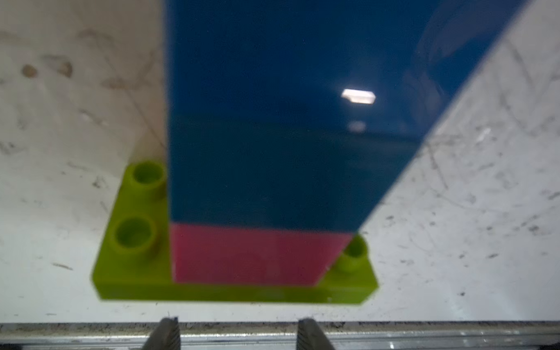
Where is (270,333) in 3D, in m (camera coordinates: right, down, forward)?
(-0.007, 0.094, 0.173)

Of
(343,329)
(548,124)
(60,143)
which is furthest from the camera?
(343,329)

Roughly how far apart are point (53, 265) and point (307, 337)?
0.101 m

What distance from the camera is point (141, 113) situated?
6.1 cm

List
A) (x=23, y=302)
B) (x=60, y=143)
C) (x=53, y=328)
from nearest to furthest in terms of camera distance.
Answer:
(x=60, y=143)
(x=23, y=302)
(x=53, y=328)

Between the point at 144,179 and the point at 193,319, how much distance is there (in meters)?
0.115

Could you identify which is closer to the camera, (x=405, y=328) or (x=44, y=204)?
(x=44, y=204)

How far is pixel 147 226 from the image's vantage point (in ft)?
0.194

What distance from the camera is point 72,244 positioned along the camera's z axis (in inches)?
3.56

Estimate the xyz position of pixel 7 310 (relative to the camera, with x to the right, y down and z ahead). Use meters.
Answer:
(-0.137, 0.064, 0.118)

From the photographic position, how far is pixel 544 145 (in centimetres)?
9.1

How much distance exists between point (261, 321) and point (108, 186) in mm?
132

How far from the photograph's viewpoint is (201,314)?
5.81 inches

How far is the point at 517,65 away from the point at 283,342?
182mm

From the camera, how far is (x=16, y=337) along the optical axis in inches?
5.29

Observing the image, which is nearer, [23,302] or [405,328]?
[23,302]

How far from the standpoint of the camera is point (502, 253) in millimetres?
137

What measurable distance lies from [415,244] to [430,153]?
5.0 cm

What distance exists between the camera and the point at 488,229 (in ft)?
0.397

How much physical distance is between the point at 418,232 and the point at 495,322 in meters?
0.163

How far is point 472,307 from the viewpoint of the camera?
0.185 metres

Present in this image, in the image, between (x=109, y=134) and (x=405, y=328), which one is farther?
(x=405, y=328)

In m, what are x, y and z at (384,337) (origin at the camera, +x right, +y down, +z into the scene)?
(0.072, 0.108, 0.206)
